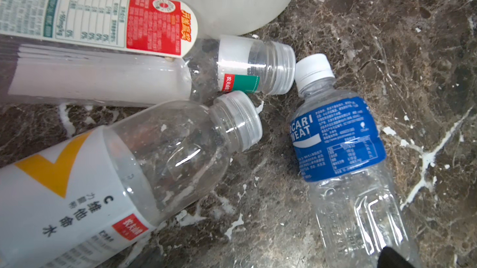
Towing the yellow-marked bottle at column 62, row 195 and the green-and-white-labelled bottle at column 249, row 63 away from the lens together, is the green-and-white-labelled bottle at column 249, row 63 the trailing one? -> no
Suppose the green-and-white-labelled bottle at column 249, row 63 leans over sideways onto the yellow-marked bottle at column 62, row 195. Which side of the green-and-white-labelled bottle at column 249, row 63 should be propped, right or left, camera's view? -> left
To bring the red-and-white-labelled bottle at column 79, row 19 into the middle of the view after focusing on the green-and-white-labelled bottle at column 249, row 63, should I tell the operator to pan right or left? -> left
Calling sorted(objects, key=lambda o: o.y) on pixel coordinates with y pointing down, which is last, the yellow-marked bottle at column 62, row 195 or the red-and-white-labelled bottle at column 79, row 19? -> the yellow-marked bottle
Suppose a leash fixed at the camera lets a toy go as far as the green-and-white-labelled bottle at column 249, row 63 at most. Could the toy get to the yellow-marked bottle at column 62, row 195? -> yes
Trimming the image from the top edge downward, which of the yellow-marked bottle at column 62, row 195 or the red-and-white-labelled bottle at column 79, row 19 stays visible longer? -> the yellow-marked bottle
